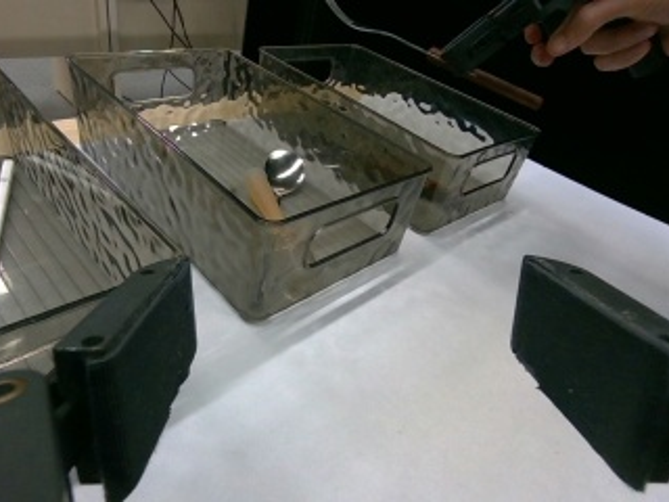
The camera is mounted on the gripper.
camera to pixel (203,469) distance pls
Give it in mm.
Answer:
~200 mm
Estimate the distance between the camera and pixel (400,101). Give it in mm.
Answer:
~548 mm
How far is pixel (634,214) from pixel (465,111), in mm?
Answer:
~228 mm
What distance separates pixel (634,214) from the camera, in mm?
Answer:
~521 mm
Which of pixel (383,348) and pixel (465,111) is the camera farther from?
Answer:
pixel (465,111)
If I'm looking through this camera, how far away is pixel (243,461), in mm?
Answer:
~207 mm
camera to pixel (431,279) distance pls
Give it in mm.
Answer:
~347 mm
How far are pixel (431,279) and pixel (400,101) from each other, in mm?
Answer:
~284 mm
